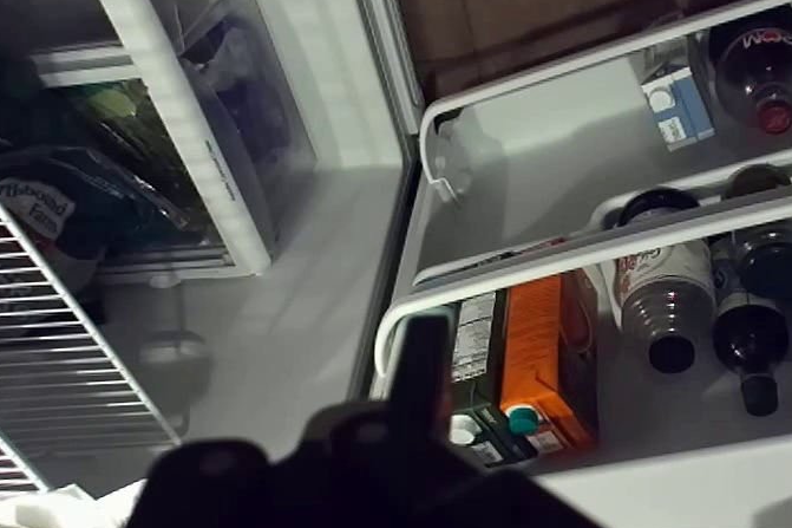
### With pixel columns counted from the left edge, is the centre column minus the red-capped dark bottle near x=759, y=49's column positive or negative?
negative

### Which vertical line of a 3x3 composition grid lies farther from the red-capped dark bottle near x=759, y=49: left or right?
left

### If the arm reached for the image centre instead of the orange carton near x=549, y=399, which way would it be off from the orange carton near x=549, y=399, right or left?
left

### Which way should a virtual pan shift the view, right or left, so that the orange carton near x=549, y=399 drifts toward the edge?
left

